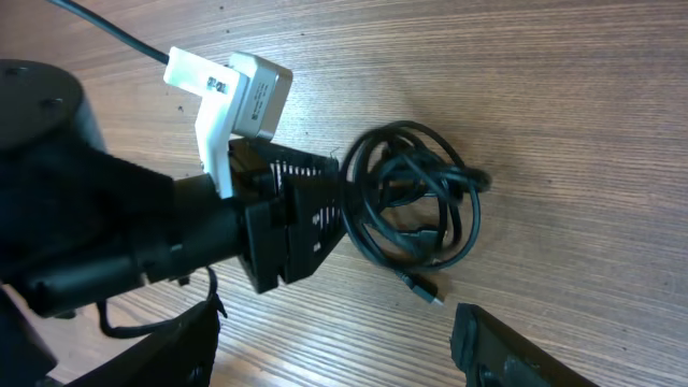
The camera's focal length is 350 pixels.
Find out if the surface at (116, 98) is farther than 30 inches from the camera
nope
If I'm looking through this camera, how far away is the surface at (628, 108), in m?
The depth is 0.258 meters.
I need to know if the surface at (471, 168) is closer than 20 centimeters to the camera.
nope
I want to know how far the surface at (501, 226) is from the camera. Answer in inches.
Maybe 11.8 inches.
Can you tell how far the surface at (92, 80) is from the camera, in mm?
That's 514 millimeters.
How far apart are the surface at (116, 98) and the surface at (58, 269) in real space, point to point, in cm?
They're about 41.9 centimeters apart.
